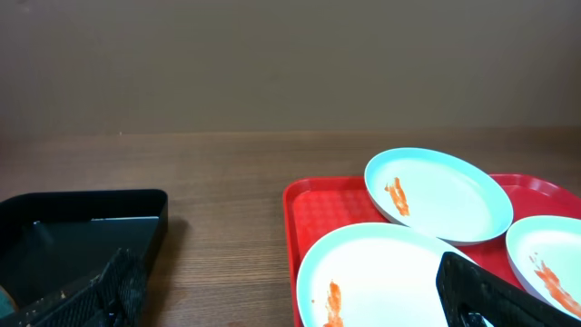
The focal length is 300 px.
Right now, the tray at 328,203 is 30.6 cm from the gripper tips.
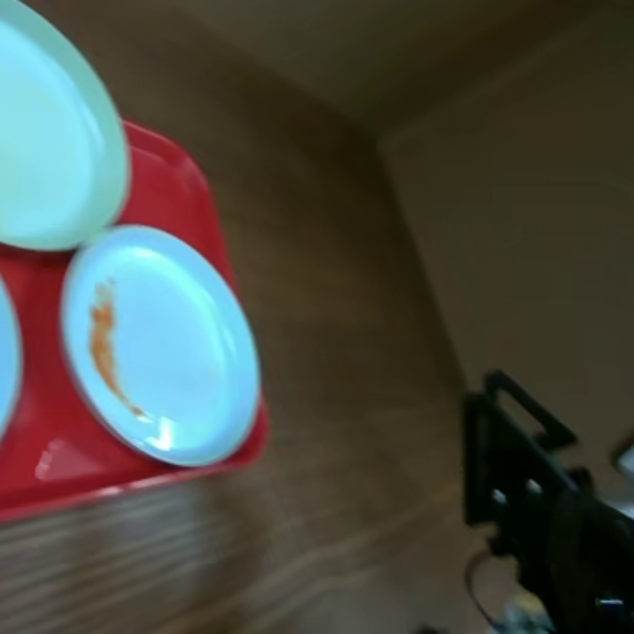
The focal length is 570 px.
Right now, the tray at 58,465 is 27.1 cm from the gripper tips.
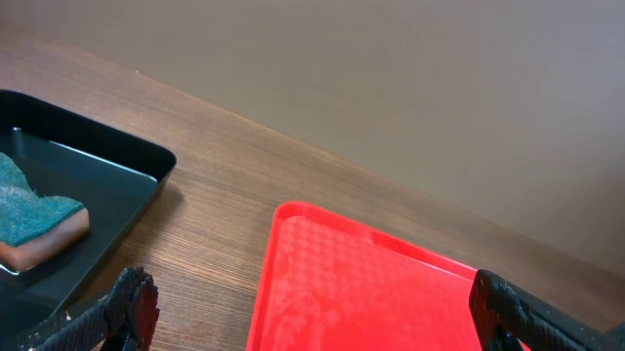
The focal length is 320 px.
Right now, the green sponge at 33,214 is 23.6 cm from the gripper tips.
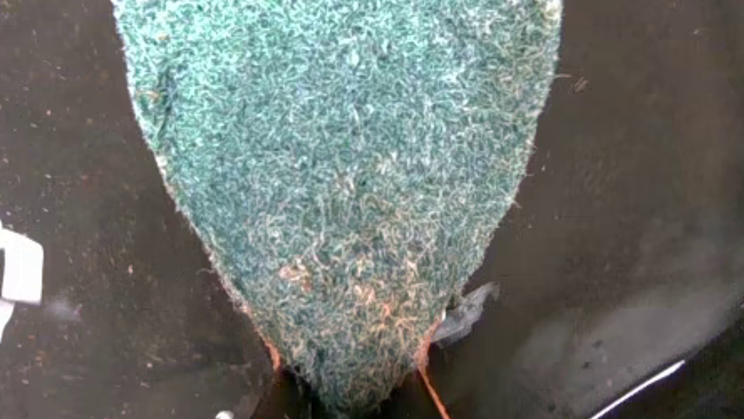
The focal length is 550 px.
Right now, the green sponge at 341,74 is 5.3 cm from the gripper tips.
